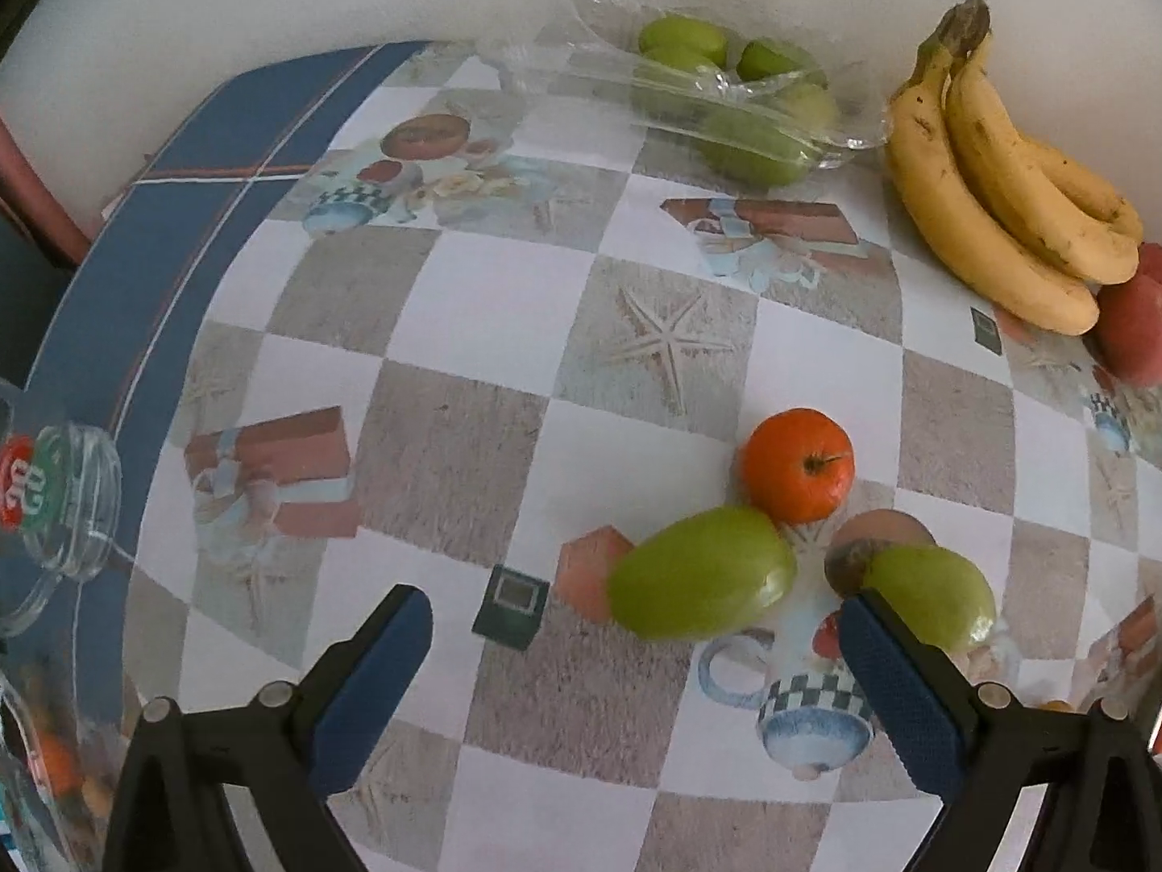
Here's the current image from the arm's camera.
length (the green pear at (715,569)):
5.4 cm
the orange at (795,463) depth value:
14.4 cm
distance from camera to the green pear at (715,569):
12.9 cm
range the orange at (795,463) to the green pear at (715,569):
4.1 cm
